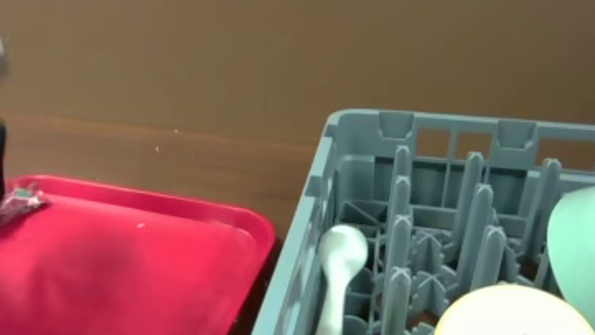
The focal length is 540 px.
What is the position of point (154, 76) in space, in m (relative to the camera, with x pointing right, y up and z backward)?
(-0.182, 0.114, -0.660)

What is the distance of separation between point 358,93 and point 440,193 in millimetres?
189

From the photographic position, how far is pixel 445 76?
1.936 ft

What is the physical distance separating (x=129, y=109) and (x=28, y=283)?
33.6cm

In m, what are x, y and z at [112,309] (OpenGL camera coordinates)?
(-0.134, -0.102, -0.375)

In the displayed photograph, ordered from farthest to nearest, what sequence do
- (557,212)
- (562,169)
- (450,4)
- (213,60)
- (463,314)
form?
(213,60) > (450,4) > (562,169) > (557,212) > (463,314)

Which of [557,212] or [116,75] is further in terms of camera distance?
[116,75]

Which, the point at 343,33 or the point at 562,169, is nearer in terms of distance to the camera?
the point at 562,169

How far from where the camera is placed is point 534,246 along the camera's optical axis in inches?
17.17

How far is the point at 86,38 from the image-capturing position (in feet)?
2.155

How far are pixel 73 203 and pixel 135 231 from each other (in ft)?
0.283

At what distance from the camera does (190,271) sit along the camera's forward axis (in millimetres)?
418

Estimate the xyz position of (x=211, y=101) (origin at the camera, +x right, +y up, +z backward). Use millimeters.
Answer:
(-108, 82, -659)

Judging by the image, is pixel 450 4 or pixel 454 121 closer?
pixel 454 121

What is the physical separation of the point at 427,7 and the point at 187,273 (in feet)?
1.189

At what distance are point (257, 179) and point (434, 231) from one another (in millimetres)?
201

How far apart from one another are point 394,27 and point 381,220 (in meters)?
0.226

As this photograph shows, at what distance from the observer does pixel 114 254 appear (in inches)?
16.99

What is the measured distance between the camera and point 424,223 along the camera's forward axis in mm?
465

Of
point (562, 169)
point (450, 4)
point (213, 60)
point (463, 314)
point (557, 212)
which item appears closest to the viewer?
point (463, 314)

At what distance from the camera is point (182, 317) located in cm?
37.2

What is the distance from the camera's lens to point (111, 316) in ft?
1.207

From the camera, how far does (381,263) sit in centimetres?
42.6
